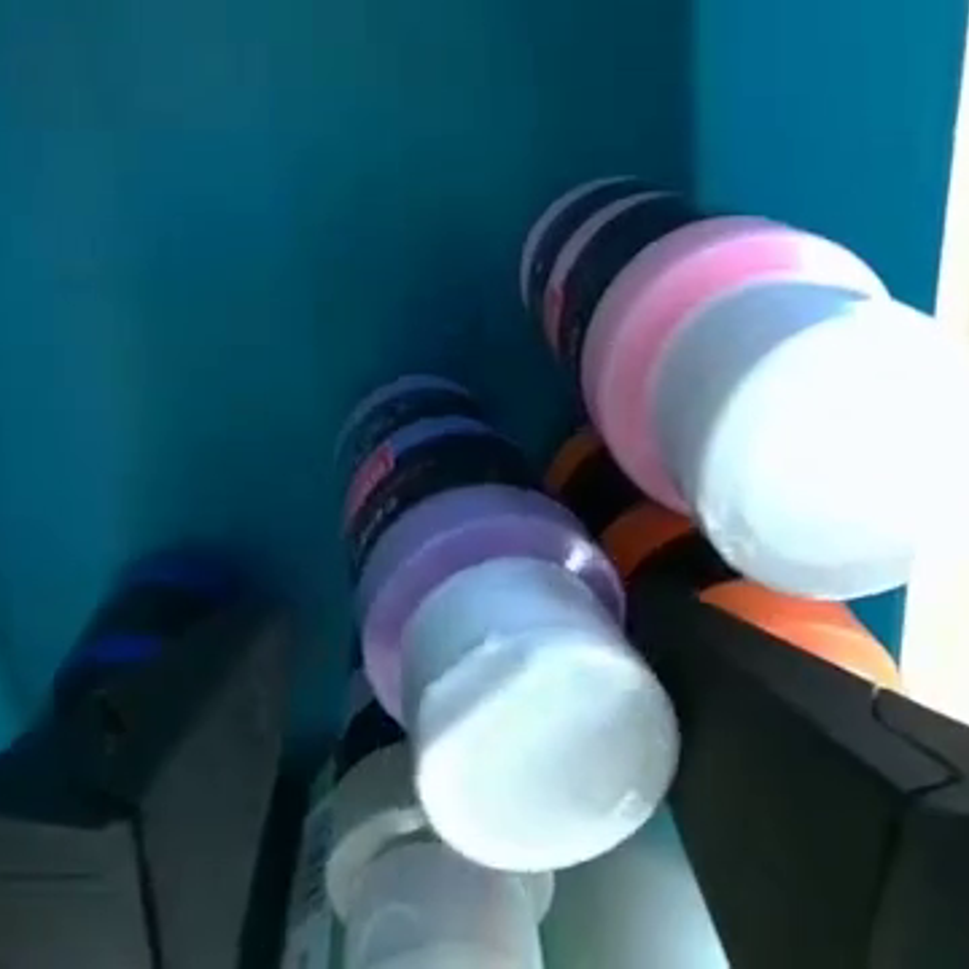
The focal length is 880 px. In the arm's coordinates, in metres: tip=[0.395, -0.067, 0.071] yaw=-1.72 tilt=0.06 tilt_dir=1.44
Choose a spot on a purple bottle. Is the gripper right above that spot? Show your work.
Purple bottle: at (485, 625)
Where the gripper would land: (478, 627)
Gap right in the image ≈ -0.001 m
Gap up in the image ≈ 0.014 m
Image right, in the arm's axes = (cos(yaw), sin(yaw)) = (cos(-1.72), sin(-1.72)) = (-0.149, -0.989)
Image up, in the arm's axes = (-sin(yaw), cos(yaw)) = (0.989, -0.149)
Move = gap right × image right + gap up × image up = -0.001 × (-0.149, -0.989) + 0.014 × (0.989, -0.149) = (0.014, -0.001) m
Goal = tip + move = (0.395, -0.067) + (0.014, -0.001) = (0.409, -0.068) m
Length of the move = √(0.014² + (-0.001)²) = 0.014 m
Lined up (within 0.02 m)? 0.014 < 0.02, so yes
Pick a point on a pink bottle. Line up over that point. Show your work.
Pink bottle: at (720, 340)
Where the gripper would land: (478, 627)
Gap right in the image ≈ 0.021 m
Gap up in the image ≈ 0.039 m
Image right, in the arm's axes = (cos(yaw), sin(yaw)) = (cos(-1.72), sin(-1.72)) = (-0.149, -0.989)
Image up, in the arm's axes = (-sin(yaw), cos(yaw)) = (0.989, -0.149)
Move = gap right × image right + gap up × image up = 0.021 × (-0.149, -0.989) + 0.039 × (0.989, -0.149) = (0.035, -0.027) m
Goal = tip + move = (0.395, -0.067) + (0.035, -0.027) = (0.430, -0.094) m
Length of the move = √(0.035² + (-0.027)²) = 0.044 m
Lined up before the move (within 0.02 m)? 0.044 ≥ 0.02, so no
